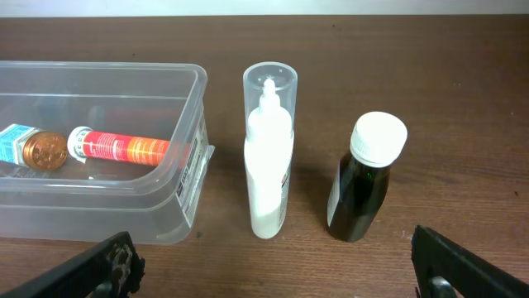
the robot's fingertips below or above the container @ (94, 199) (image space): below
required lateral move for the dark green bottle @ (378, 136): right
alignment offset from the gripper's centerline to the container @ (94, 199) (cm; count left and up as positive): (10, -3)
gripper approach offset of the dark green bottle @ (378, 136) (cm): 7
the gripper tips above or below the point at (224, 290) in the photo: above
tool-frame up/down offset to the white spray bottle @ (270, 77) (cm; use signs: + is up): 4
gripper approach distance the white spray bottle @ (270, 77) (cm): 8
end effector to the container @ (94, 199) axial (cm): 6
